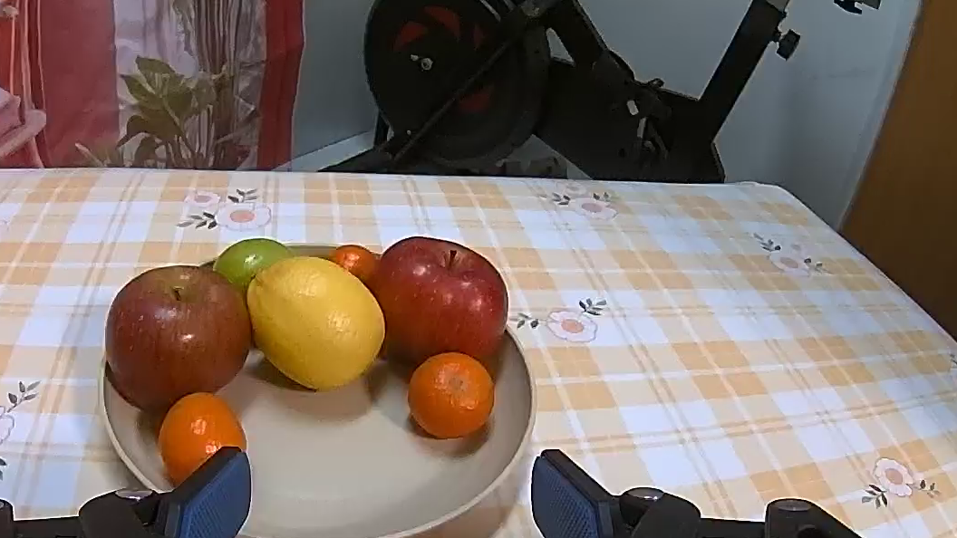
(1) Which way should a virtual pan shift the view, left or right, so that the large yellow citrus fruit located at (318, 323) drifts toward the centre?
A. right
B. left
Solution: B
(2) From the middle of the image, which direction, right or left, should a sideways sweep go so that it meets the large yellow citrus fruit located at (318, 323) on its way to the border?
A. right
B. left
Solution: B
